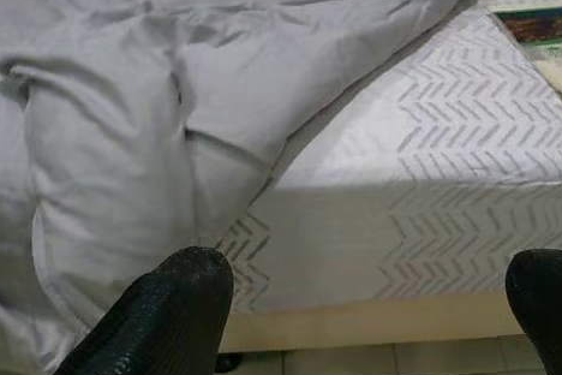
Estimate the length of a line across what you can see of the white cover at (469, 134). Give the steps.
True span ~ 35.4 cm
Edge pixels: (458, 15), (485, 289)
Span in the image = sqrt((485 - 458)**2 + (289 - 15)**2) = 275 px
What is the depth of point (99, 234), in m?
0.387
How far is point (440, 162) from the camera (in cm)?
47.2
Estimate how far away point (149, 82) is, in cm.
41.1
